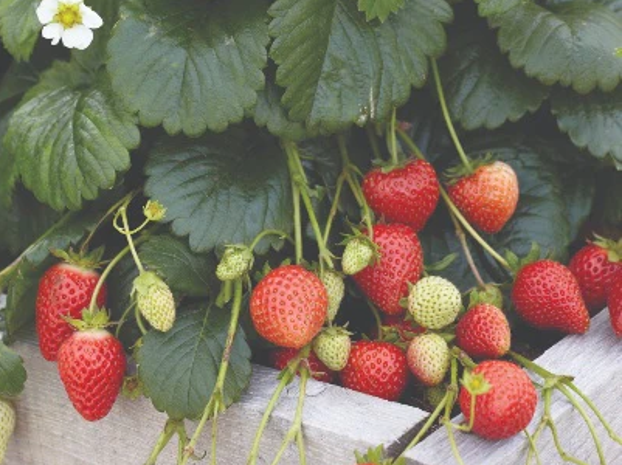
Operator: Tell me how wide the ripe red strawberry at (62, 303) is. Answer in a sentence.
Robot: My estimate is 0.025 m.
Operator: wondering how long the ripe red strawberry at (62, 303) is
Answer in a sentence.
Robot: I'd guess 0.036 m.
